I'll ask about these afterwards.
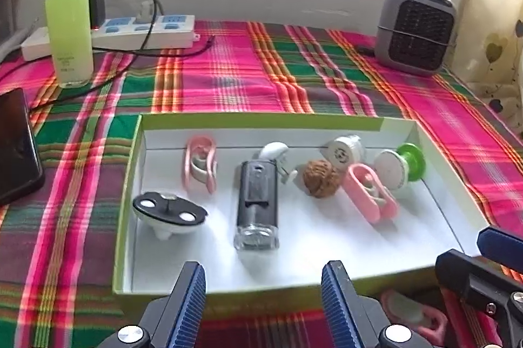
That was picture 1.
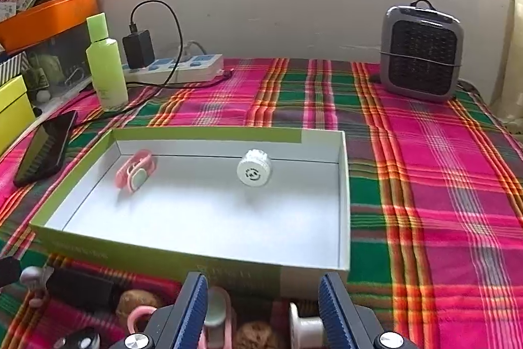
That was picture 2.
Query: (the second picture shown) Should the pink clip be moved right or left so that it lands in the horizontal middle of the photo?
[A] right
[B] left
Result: [A] right
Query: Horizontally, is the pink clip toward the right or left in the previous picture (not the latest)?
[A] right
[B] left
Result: [A] right
